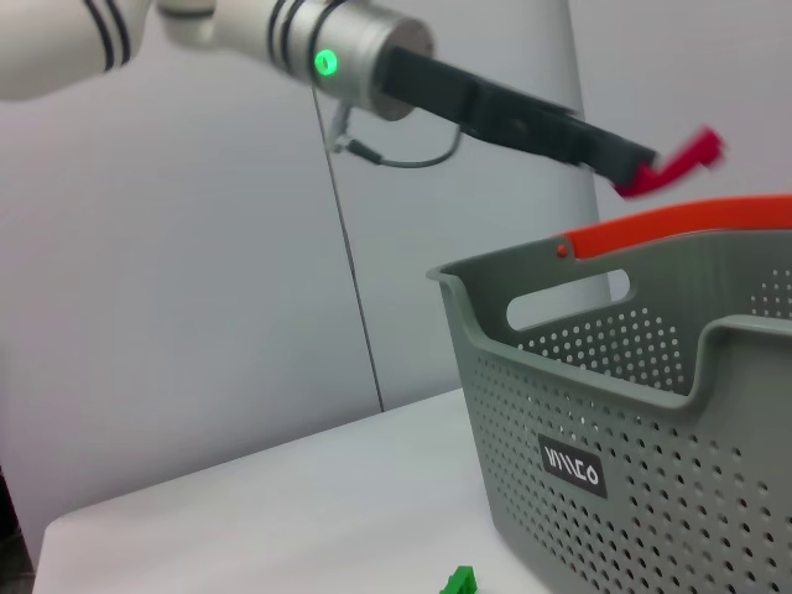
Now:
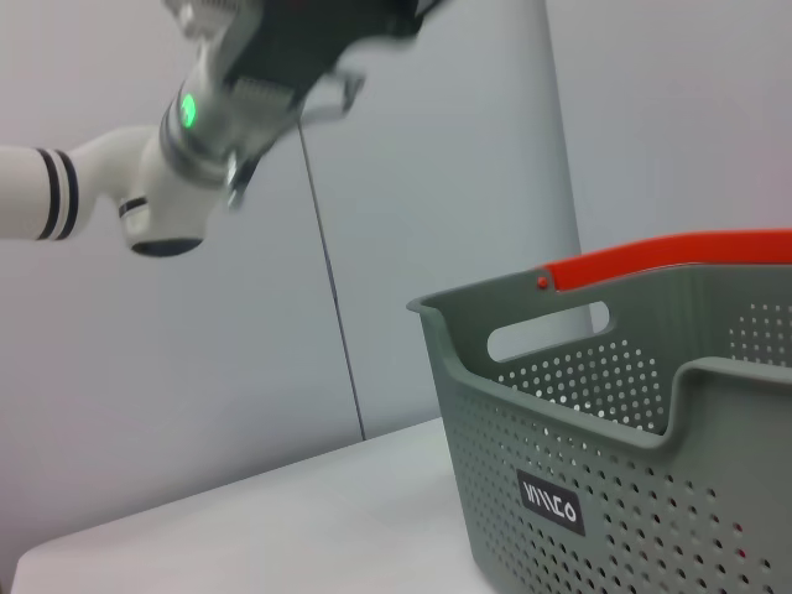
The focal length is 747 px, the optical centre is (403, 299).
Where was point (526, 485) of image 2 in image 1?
[548, 450]
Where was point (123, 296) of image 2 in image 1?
[142, 270]
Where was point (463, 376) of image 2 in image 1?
[483, 343]
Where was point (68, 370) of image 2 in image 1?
[91, 343]
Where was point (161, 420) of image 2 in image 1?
[183, 392]
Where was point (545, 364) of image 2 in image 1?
[564, 332]
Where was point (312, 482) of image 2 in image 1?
[332, 452]
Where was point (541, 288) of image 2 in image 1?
[560, 257]
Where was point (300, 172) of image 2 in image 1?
[316, 144]
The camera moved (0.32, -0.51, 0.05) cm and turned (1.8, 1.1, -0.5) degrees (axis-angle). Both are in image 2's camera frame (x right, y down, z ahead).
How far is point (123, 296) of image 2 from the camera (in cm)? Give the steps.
Match in image 1: (142, 270)
Lens distortion: small
Corrected for the turn = (142, 270) rotated by (-1.8, -1.1, 0.5) degrees = (126, 291)
Disparity in y = 291 - 296 = -5 px, too small to triangulate
Estimated depth ≈ 79.2 cm
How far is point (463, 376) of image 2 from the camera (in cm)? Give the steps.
Match in image 1: (483, 343)
Lens distortion: small
Corrected for the turn = (483, 343) rotated by (-1.8, -1.1, 0.5) degrees = (468, 367)
Disparity in y = 367 - 376 = -9 px, too small to triangulate
Estimated depth ≈ 44.2 cm
